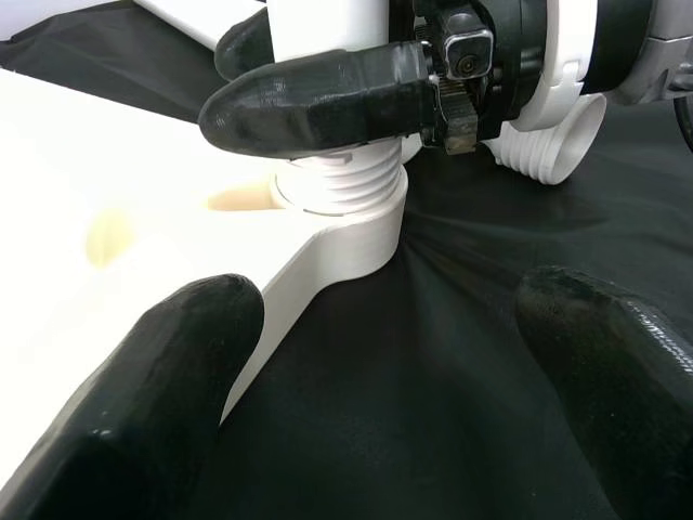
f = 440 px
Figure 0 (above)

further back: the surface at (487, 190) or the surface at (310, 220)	the surface at (487, 190)
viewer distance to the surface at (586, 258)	18.7 cm
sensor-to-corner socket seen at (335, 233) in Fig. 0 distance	15.4 cm
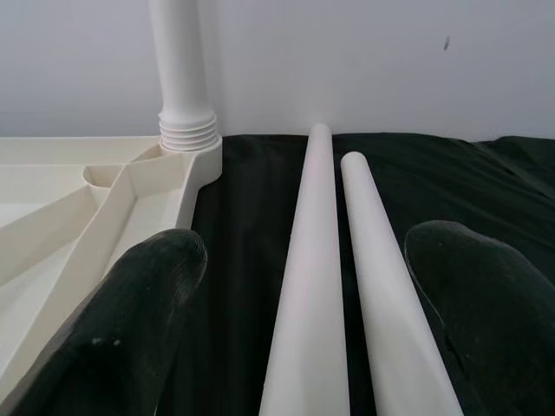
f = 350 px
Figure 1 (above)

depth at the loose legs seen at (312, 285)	18.0 cm
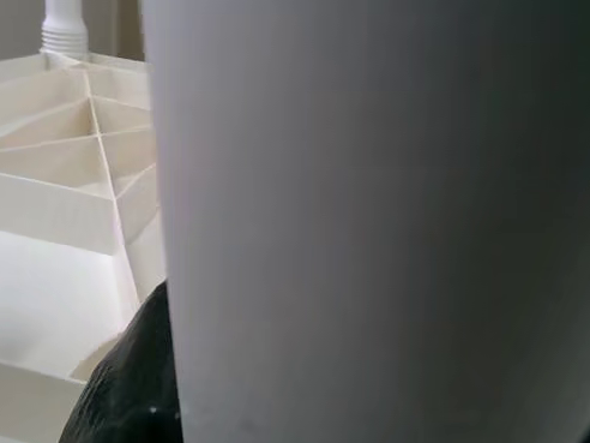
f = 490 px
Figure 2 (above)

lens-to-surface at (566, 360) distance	5.8 cm
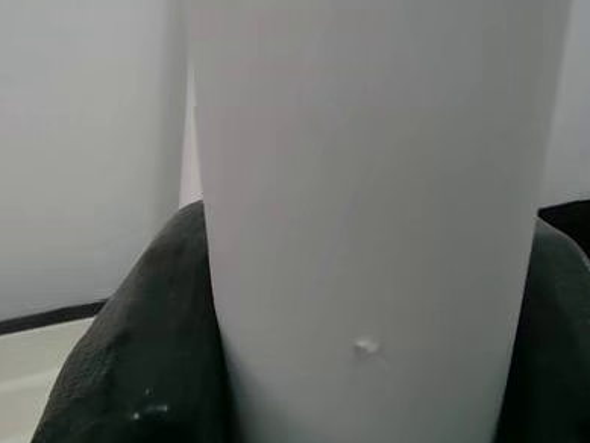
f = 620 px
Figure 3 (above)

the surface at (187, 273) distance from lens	6.8 cm
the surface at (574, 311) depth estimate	6.1 cm
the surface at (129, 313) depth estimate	6.3 cm
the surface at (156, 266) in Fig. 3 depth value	6.9 cm
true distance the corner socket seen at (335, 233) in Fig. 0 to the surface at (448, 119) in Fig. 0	5.7 cm
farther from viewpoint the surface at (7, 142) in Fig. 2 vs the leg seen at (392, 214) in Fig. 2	the surface at (7, 142) in Fig. 2
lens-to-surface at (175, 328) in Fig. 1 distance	7.4 cm
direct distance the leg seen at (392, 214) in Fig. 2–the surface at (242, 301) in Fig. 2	2.0 cm
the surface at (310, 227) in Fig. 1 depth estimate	22.3 cm
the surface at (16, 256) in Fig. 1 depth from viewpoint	22.5 cm
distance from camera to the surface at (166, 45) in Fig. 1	26.6 cm
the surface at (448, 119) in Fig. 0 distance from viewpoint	11.6 cm
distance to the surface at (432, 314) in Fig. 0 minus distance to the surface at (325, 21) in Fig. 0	5.8 cm
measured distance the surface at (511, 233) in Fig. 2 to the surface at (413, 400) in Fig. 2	2.3 cm
